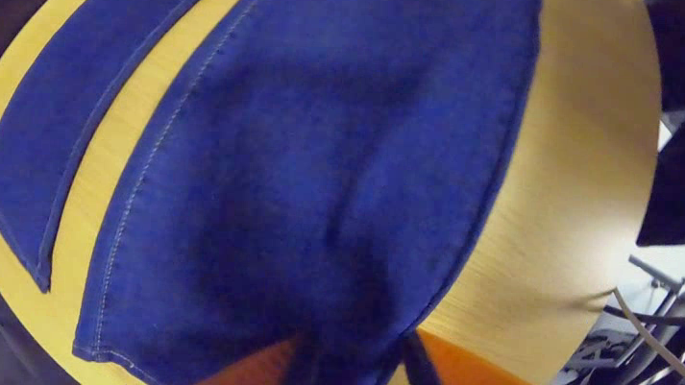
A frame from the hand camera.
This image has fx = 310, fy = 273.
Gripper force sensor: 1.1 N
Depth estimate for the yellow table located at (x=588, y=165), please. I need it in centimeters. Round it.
15 cm.
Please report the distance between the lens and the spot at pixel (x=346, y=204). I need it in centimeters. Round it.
14 cm.
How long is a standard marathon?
A standard marathon is about 42.2 kilometres long.
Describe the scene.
Blue denim fabric with stitched edges lies spread over a light, wood-toned tabletop. Orange gripper fingers reach in from the bottom edge. Dark material and some metal bars are visible off to the right.
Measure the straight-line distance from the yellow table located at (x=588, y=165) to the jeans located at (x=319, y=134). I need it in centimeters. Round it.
17 cm.
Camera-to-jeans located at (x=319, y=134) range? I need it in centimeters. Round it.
15 cm.
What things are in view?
Blue denim, a tabletop, orange gripper fingers, metal bars
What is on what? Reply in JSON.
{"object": "blue denim fabric", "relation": "on", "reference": "light wooden table"}
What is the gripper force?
The gripper force sensor reads 1.1 N.
